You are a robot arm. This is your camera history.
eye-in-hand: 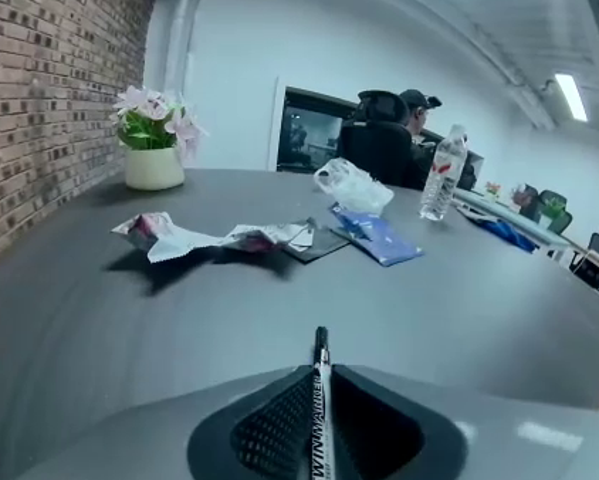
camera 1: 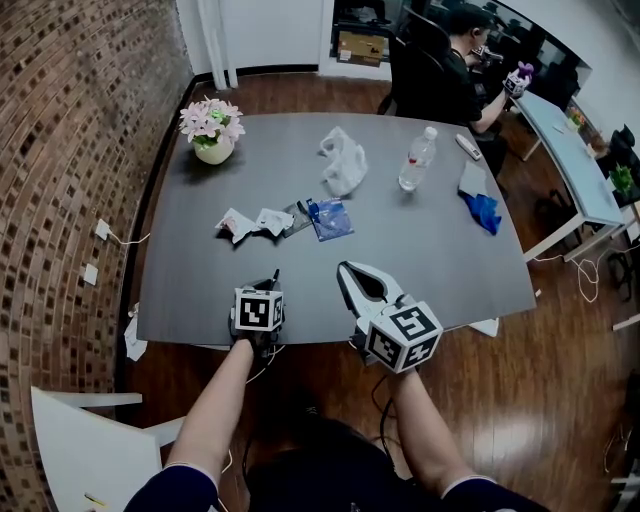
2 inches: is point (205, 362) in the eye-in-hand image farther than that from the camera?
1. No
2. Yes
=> 2. Yes
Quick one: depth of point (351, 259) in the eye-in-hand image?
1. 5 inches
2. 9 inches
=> 2. 9 inches
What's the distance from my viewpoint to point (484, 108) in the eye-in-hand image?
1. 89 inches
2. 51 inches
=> 1. 89 inches
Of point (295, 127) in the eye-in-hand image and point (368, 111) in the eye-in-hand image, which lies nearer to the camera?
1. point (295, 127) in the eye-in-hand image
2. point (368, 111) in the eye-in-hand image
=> 2. point (368, 111) in the eye-in-hand image
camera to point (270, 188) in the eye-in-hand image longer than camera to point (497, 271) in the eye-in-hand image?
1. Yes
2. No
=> 1. Yes
